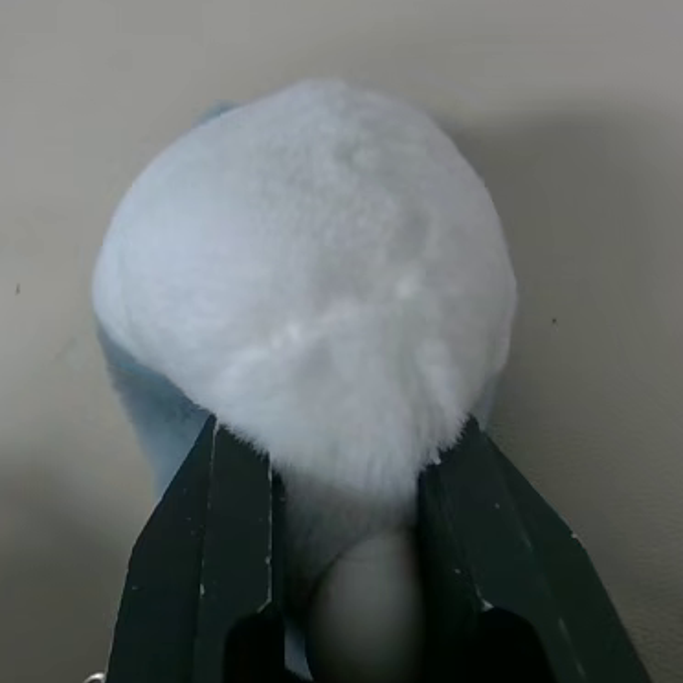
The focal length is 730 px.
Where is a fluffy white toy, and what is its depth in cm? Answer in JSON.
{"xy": [305, 268], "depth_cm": 7.1}
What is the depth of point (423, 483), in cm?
6.9
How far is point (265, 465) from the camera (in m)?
0.07
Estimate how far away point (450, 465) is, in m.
0.07
